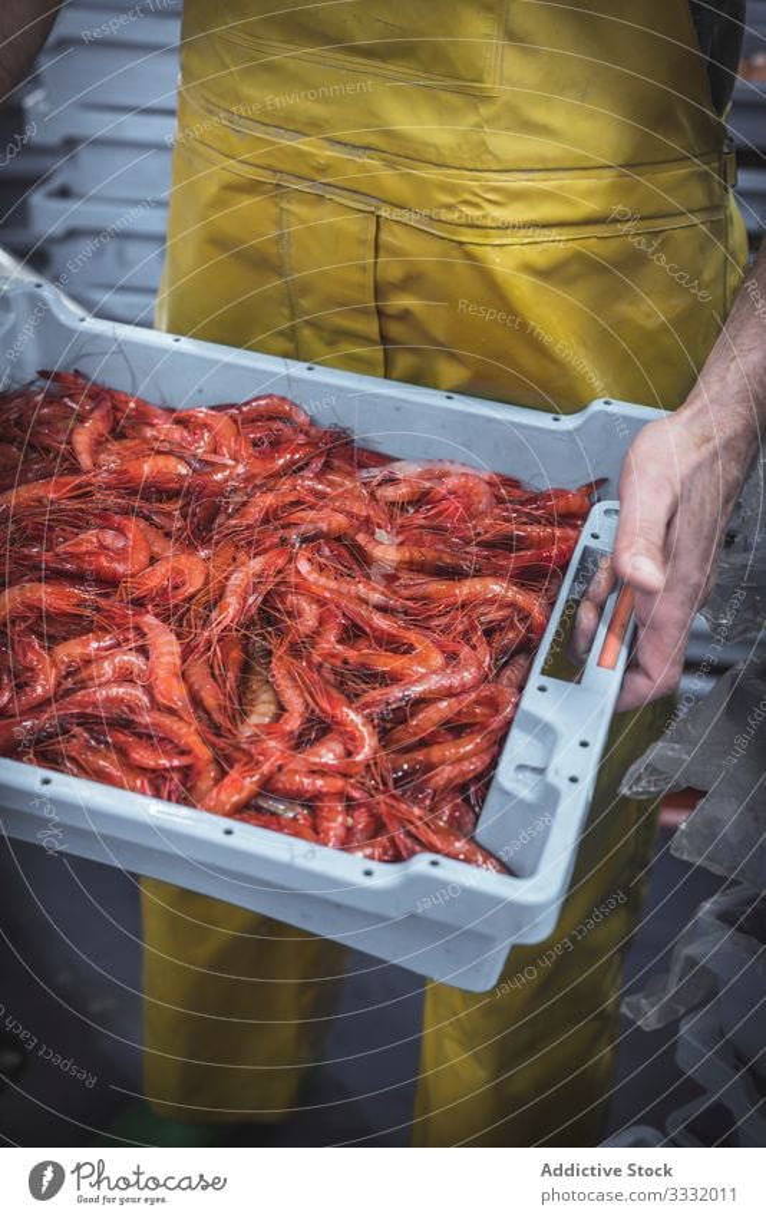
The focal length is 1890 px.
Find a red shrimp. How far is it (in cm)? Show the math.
Position in the image: (436, 835)
Edge pixels: (379, 804), (507, 874)
Apparent size = √((507 − 379)² + (874 − 804)²) = 146 px
Physical size ≈ 8.5 cm
Distance from the camera = focal length × physical size ÷ apparent size = 1890 × 8.5 ÷ 146 = 110.0 cm
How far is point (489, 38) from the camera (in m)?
1.275
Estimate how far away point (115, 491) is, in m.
1.311
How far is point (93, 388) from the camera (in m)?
1.380
